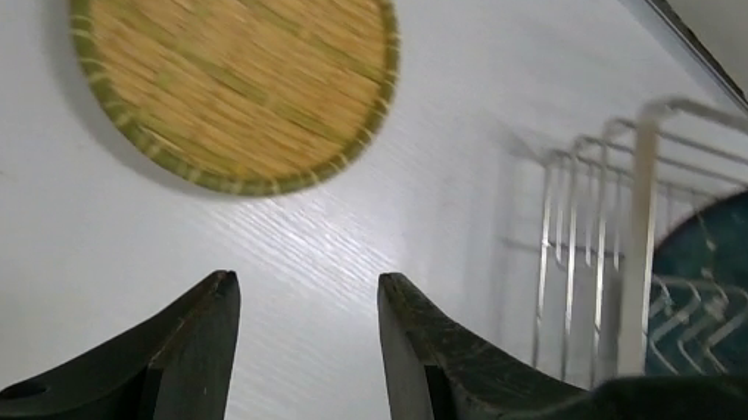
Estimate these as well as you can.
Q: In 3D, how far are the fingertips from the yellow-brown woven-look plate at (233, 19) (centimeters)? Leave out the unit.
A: 20.4
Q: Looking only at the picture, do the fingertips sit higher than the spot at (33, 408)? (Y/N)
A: Y
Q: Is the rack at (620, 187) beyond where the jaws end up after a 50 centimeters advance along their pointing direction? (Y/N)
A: N
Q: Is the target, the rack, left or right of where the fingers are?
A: right
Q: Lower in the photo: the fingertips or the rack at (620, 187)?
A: the fingertips
